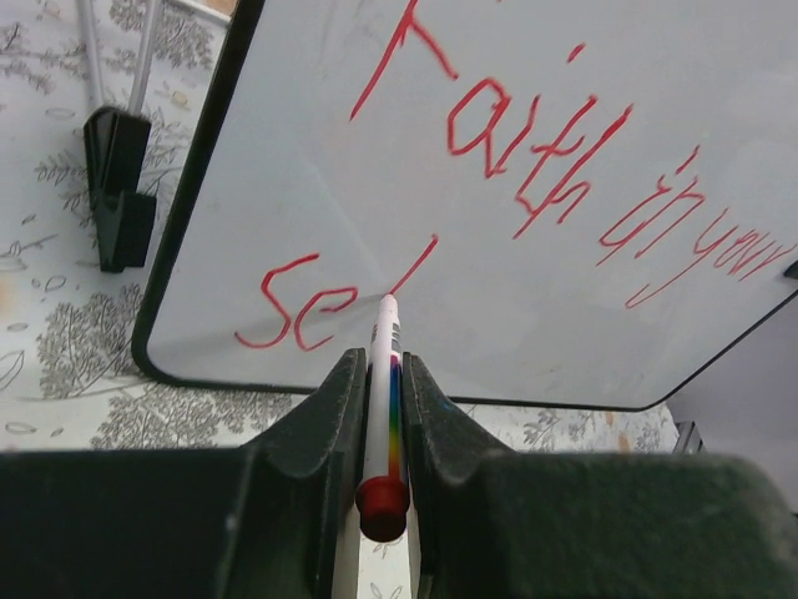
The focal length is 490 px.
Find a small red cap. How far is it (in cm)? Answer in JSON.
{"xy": [383, 496], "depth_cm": 8.7}
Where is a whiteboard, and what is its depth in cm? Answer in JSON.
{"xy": [577, 167], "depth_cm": 19.4}
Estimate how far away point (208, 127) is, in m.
0.134
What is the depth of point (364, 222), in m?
0.177
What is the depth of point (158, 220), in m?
0.234
